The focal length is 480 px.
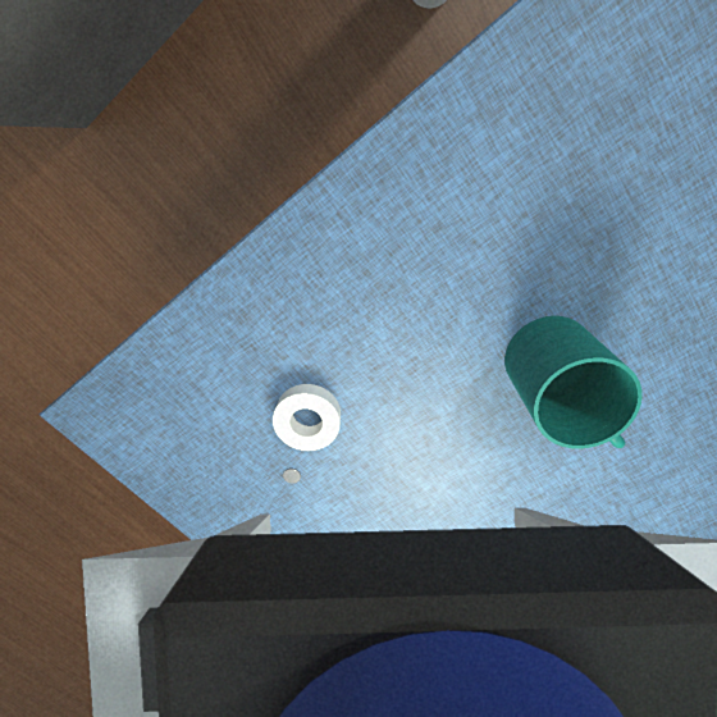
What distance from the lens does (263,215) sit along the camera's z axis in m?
0.984

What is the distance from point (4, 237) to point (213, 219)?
17.98 inches

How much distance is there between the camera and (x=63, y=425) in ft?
1.577

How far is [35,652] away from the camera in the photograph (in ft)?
5.291

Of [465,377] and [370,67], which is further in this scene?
[370,67]

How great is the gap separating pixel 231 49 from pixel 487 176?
725 millimetres

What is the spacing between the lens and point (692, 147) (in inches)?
14.14

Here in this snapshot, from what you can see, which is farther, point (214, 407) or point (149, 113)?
point (149, 113)

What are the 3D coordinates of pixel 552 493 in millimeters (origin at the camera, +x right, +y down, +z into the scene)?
(205, 142, 501)

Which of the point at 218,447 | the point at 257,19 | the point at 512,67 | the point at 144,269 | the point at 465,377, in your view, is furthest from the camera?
the point at 144,269

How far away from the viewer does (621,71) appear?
1.113 ft

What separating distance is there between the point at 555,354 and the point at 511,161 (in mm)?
151

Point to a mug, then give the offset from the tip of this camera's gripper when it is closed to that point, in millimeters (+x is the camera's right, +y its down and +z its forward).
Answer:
(578, 392), offset (187, -21, 276)

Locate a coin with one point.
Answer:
(292, 475)

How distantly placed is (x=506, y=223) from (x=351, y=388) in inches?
7.86

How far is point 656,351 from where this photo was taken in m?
0.430

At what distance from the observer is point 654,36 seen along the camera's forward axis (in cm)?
33.0

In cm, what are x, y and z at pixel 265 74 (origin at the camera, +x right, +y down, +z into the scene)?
(-17.1, -52.3, 87.7)

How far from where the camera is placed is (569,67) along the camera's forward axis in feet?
1.113
